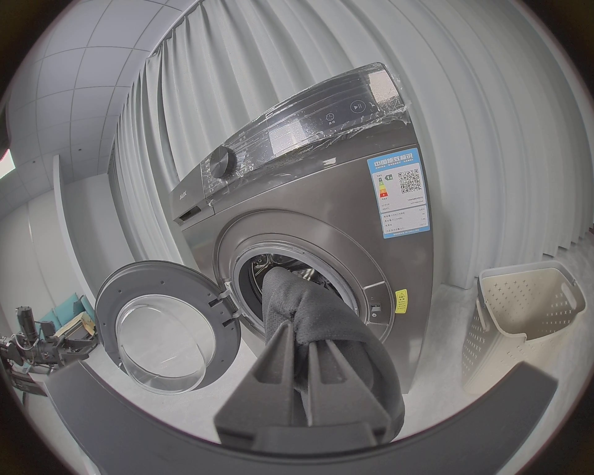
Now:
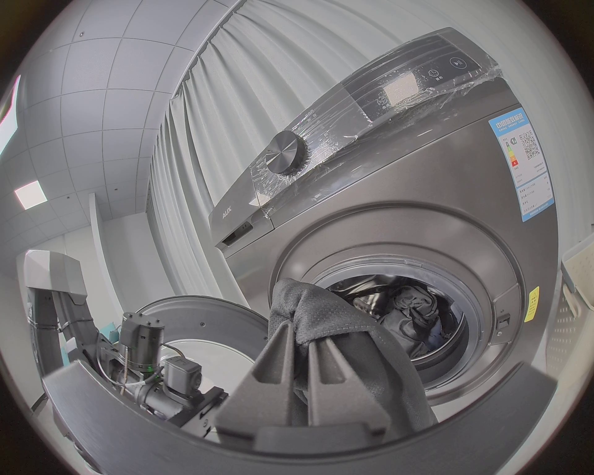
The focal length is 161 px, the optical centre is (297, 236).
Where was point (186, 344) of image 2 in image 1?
[148, 299]
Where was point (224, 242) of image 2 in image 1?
[180, 218]
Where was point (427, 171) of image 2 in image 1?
[308, 192]
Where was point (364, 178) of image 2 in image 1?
[268, 190]
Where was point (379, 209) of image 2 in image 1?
[278, 212]
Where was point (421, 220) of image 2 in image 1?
[304, 223]
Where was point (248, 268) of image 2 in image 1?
[199, 241]
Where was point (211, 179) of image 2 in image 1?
[177, 149]
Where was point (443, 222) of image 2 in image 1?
[318, 227]
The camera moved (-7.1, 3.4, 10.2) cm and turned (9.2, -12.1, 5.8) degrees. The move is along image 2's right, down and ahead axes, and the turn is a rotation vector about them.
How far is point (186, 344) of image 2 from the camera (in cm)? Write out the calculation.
Match in image 1: (148, 299)
Lens distortion: too large to triangulate
Depth ≈ 24.1 cm
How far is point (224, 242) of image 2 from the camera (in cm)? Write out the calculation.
Match in image 1: (180, 218)
Lens distortion: too large to triangulate
Depth ≈ 35.5 cm
